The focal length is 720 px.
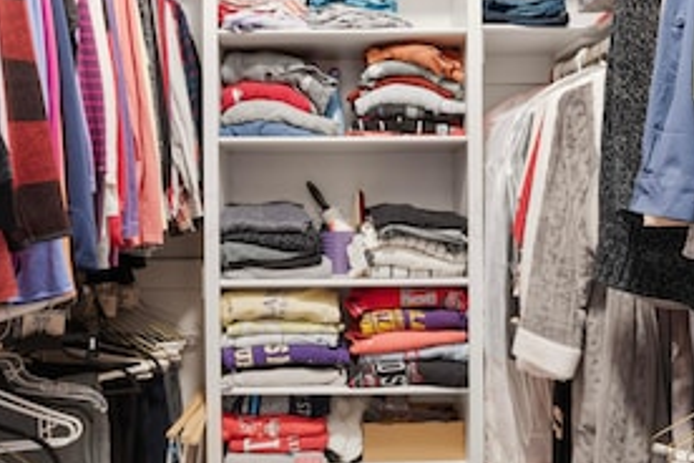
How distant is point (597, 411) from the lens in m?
1.48

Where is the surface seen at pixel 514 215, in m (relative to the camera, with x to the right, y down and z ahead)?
(0.43, -0.04, 1.88)

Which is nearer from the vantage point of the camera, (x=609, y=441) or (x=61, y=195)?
(x=61, y=195)

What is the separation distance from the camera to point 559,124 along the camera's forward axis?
61.0 inches

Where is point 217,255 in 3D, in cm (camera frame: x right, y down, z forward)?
(-35, 6, 197)

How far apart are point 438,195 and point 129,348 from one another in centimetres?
105

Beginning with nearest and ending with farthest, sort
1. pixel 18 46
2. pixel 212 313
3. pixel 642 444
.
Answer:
pixel 18 46
pixel 642 444
pixel 212 313

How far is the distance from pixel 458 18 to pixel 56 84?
145 cm

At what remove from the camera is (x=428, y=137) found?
198 cm

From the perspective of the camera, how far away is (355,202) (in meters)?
2.31

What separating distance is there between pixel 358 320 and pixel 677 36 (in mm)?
1301

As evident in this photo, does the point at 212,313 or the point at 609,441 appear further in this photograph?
the point at 212,313

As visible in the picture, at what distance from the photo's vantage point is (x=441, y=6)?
2332 mm

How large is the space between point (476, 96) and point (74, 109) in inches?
50.1

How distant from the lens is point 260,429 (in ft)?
6.60

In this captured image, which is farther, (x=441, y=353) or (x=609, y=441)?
(x=441, y=353)

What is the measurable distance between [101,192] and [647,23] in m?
0.89

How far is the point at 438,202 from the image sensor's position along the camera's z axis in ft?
7.62

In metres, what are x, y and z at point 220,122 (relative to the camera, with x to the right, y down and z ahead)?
(-0.35, -0.31, 2.00)

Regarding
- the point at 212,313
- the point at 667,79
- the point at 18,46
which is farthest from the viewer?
the point at 212,313

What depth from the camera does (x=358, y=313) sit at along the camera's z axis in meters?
2.08

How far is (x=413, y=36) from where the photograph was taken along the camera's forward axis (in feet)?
6.70

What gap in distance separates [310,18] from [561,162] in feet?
2.86
